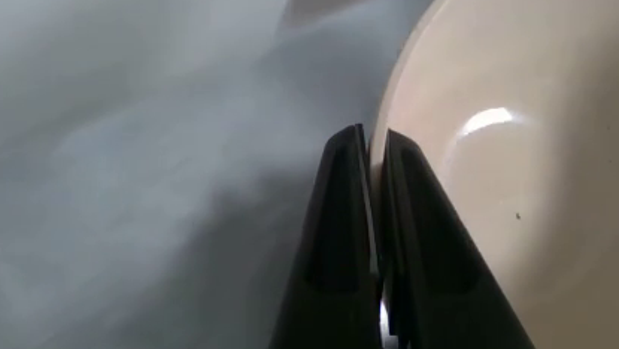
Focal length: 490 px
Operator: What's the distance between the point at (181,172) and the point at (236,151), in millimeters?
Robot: 80 mm
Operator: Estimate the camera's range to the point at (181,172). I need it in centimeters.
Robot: 67.7 cm
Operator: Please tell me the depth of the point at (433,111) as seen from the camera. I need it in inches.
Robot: 6.1 in
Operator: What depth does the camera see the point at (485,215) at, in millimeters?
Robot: 172 mm
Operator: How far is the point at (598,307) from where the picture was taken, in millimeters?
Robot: 159 mm
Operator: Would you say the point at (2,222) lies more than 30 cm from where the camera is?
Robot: yep
